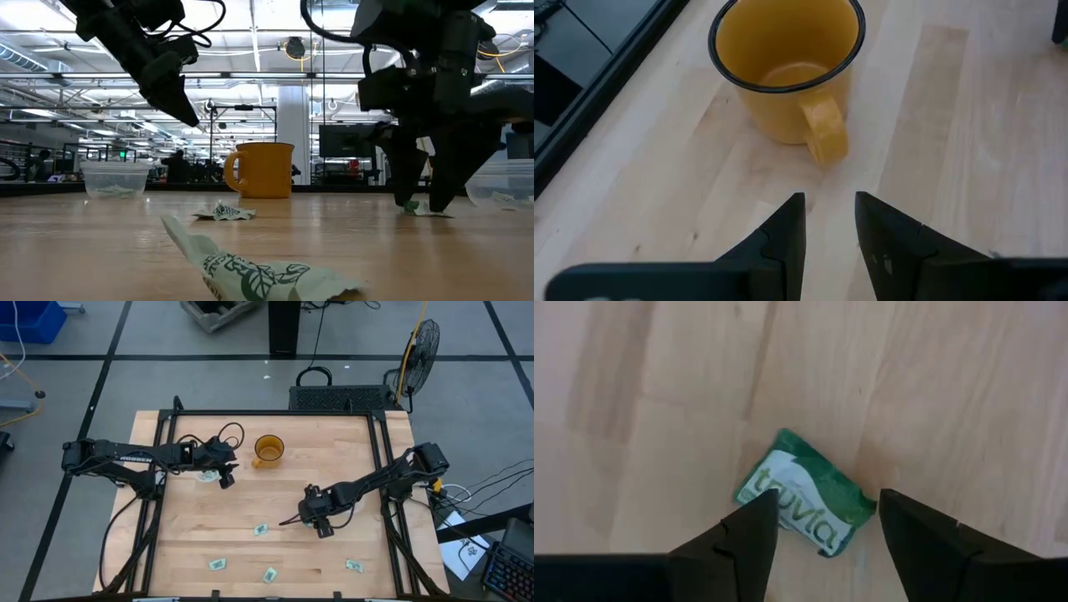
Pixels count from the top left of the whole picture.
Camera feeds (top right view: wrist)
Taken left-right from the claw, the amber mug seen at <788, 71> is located 2.7 centimeters left.
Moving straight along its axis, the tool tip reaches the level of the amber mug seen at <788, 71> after 20.1 centimeters.
